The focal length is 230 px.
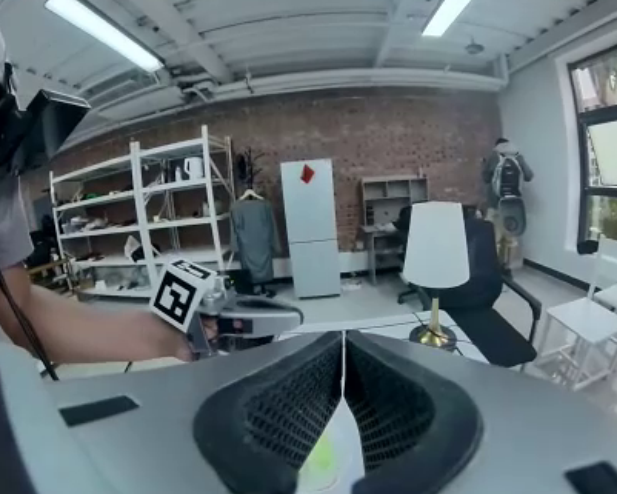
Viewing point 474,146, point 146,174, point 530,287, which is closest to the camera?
point 530,287

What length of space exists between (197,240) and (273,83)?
2286 millimetres

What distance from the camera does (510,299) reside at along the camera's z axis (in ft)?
6.167

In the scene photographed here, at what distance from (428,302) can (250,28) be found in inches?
109.08

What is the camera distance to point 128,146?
3.032m

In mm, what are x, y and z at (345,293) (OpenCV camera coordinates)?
(425, 548, 2704)

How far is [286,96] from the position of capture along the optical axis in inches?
104.96

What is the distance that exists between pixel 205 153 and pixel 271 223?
1.045 meters

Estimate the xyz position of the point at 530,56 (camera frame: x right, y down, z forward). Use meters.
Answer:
(2.567, -2.218, 1.444)

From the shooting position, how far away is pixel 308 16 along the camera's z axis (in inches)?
61.92

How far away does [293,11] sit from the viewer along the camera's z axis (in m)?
1.508

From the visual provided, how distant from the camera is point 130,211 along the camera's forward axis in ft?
10.277

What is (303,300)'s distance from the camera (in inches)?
105.70

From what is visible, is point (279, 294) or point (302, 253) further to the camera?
point (279, 294)

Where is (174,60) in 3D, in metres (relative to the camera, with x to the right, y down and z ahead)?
(-1.642, -2.086, 2.063)

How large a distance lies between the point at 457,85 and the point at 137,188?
4204 mm

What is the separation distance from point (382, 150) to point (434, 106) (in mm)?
982

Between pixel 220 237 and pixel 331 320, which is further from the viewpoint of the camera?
pixel 220 237

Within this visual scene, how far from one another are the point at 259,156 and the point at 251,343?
2.968m

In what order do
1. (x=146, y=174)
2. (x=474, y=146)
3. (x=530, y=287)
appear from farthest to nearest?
(x=146, y=174) → (x=474, y=146) → (x=530, y=287)

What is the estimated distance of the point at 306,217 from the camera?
2430 millimetres

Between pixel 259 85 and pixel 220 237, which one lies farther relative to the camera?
pixel 220 237

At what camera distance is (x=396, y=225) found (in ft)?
7.550
